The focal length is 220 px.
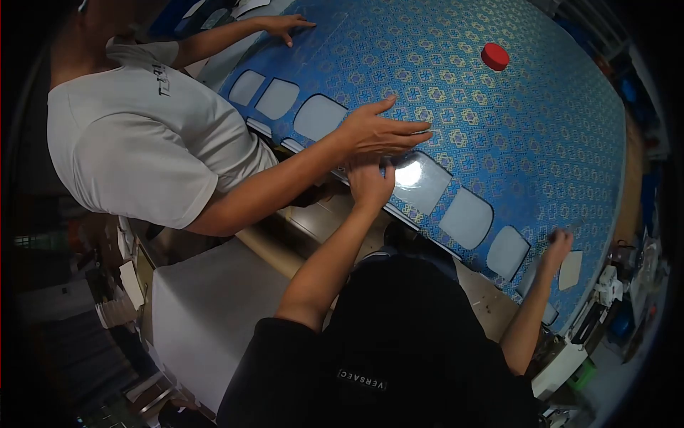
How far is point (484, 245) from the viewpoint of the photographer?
0.458 m

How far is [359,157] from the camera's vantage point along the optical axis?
1.594ft

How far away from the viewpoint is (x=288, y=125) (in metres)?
0.554

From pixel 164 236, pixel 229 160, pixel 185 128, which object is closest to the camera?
pixel 185 128

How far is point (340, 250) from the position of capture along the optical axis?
407 millimetres

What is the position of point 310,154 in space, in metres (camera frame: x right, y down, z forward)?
(-0.053, -0.095, 0.355)

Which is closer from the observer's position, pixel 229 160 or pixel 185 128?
pixel 185 128

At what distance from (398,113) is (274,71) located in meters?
0.409

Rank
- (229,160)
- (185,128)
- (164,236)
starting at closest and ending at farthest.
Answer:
(185,128), (229,160), (164,236)

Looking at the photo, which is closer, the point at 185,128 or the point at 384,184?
the point at 185,128

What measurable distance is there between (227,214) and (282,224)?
1.235 meters

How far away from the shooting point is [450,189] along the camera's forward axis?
0.478m

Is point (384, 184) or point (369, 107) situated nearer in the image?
point (369, 107)

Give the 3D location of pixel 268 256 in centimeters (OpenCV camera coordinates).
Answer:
(-50.8, 31.4, 142.3)

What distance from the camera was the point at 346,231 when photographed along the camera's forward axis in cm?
44.4

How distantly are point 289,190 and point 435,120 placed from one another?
1.266ft

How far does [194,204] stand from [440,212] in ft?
1.639

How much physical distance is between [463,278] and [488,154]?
1.146 m

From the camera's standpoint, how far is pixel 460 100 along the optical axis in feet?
1.487

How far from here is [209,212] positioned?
29.7cm

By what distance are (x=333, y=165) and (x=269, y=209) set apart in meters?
0.134

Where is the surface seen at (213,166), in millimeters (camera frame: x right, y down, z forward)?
(-275, -95, 404)

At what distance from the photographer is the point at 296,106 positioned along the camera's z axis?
54.6 centimetres
